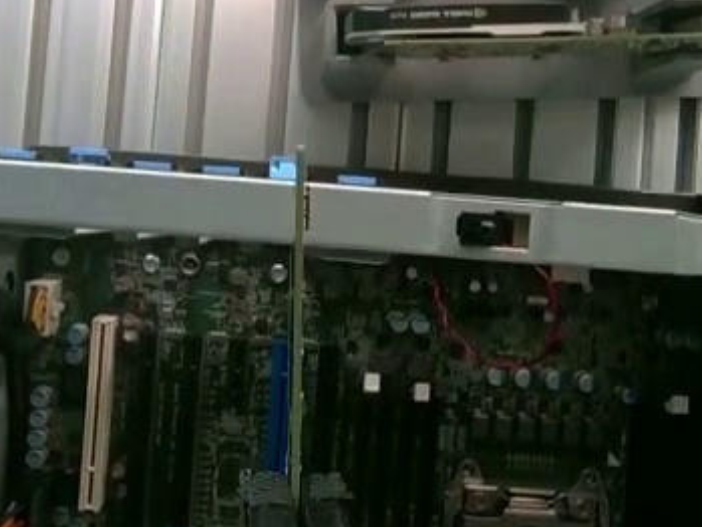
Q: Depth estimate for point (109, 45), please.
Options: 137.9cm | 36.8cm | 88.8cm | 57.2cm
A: 36.8cm
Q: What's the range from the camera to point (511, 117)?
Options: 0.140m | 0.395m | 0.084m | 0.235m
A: 0.395m
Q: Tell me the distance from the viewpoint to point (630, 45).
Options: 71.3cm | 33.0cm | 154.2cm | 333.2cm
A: 33.0cm
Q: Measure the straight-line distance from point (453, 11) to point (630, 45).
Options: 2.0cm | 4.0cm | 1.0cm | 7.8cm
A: 7.8cm
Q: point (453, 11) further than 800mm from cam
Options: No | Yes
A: No
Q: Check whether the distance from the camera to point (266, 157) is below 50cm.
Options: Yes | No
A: Yes
